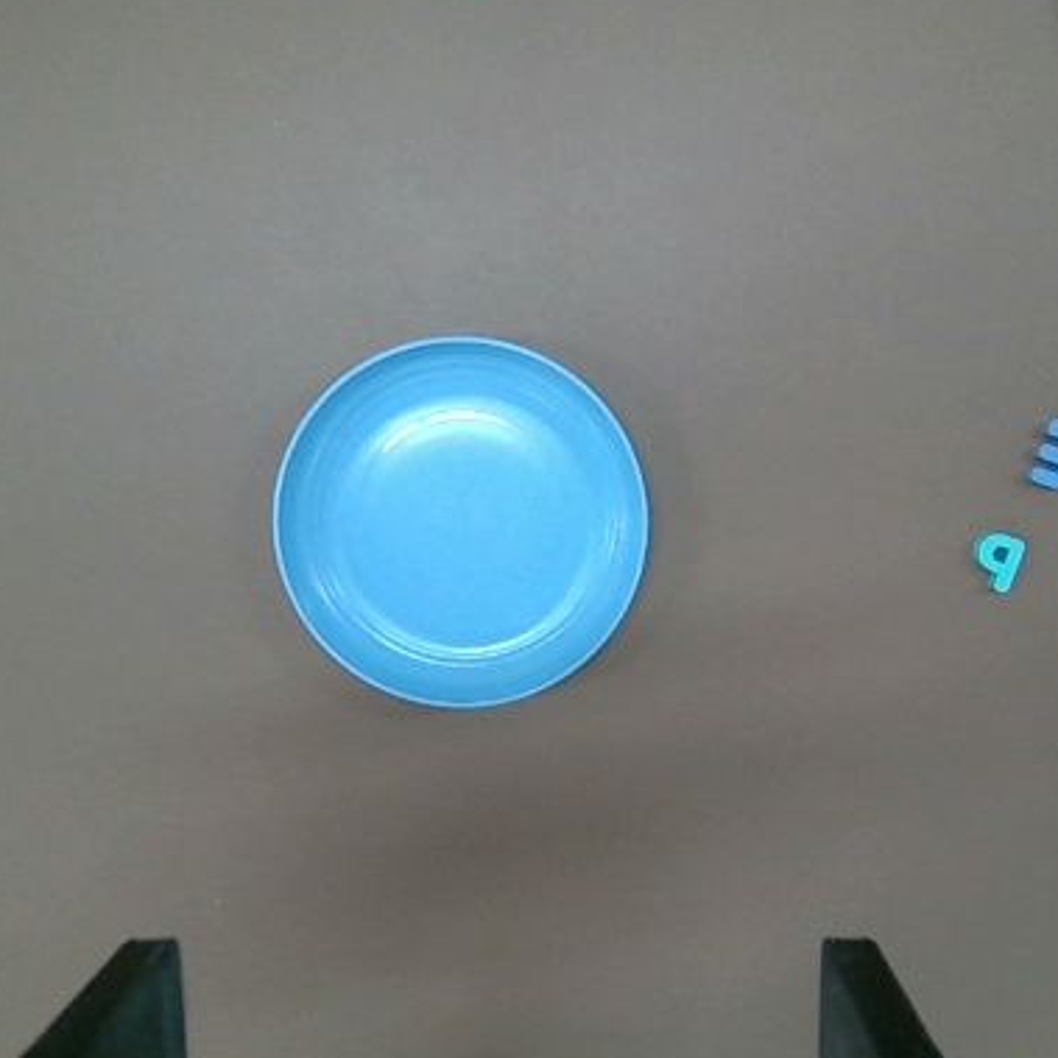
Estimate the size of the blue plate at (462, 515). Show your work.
Physical size ≈ 19.6 cm
Edge pixels: (274, 522), (646, 522)
Size in pixels = 646 − 274 = 372 px
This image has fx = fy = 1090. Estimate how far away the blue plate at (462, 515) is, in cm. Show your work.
Distance = focal length × physical size / size in pixels = 1090 × 19.6 / 372 = 57.4 cm
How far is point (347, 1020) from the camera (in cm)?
63.1
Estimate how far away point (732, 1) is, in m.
0.568
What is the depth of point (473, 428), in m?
0.583
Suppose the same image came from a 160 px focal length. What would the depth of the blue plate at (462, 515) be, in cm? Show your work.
Distance = focal length × physical size / size in pixels = 160 × 19.6 / 372 = 8.4 cm
